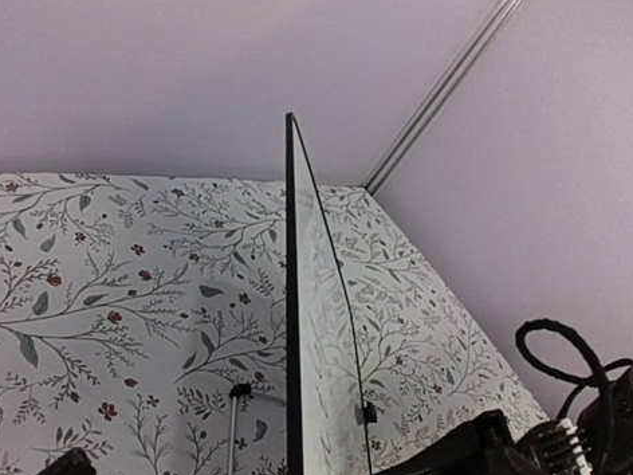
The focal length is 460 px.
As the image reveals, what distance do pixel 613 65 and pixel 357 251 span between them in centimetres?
60.8

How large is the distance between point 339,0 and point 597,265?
0.64m

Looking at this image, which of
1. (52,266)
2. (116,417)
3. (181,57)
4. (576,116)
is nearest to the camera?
(116,417)

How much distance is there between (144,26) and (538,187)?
0.73 metres

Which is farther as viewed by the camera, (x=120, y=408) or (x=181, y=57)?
(x=181, y=57)

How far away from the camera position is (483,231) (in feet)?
2.93

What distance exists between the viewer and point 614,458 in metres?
0.23

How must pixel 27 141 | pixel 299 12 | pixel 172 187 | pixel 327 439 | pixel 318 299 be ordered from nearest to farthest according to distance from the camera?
pixel 327 439, pixel 318 299, pixel 27 141, pixel 299 12, pixel 172 187

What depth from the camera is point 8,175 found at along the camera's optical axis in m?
0.46

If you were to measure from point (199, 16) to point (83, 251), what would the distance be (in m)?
0.31

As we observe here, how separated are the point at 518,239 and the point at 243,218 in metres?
0.54

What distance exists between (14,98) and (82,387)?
32.7 centimetres

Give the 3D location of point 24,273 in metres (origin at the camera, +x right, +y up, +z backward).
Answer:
(-0.289, -0.034, -0.390)

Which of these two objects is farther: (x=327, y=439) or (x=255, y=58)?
(x=255, y=58)

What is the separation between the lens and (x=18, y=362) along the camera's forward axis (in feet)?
1.06

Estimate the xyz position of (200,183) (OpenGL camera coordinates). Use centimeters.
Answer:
(-17.6, 8.3, -67.9)

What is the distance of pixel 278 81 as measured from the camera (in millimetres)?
658

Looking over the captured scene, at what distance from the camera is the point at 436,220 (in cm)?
96.4

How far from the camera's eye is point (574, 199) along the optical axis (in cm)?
76.8

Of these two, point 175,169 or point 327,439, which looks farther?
point 175,169

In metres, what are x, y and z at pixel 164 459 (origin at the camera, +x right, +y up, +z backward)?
(-0.128, -0.190, -0.344)

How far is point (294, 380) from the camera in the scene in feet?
0.62

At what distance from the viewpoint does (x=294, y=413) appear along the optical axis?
0.17 m
